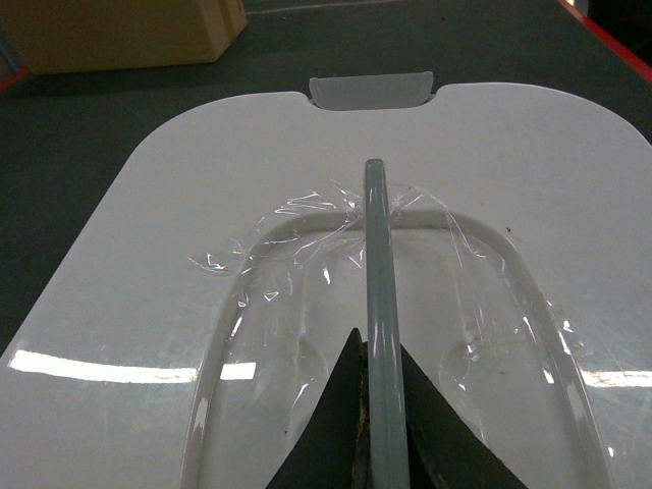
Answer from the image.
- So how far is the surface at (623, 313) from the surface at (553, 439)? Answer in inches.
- 1.8 inches
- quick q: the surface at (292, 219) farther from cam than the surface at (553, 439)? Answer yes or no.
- yes
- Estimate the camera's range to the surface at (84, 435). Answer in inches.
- 4.1 inches
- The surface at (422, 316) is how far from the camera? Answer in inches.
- 4.9 inches
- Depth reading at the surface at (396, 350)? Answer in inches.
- 3.0 inches
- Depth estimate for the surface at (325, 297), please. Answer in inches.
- 5.2 inches
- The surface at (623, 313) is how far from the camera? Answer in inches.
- 4.6 inches
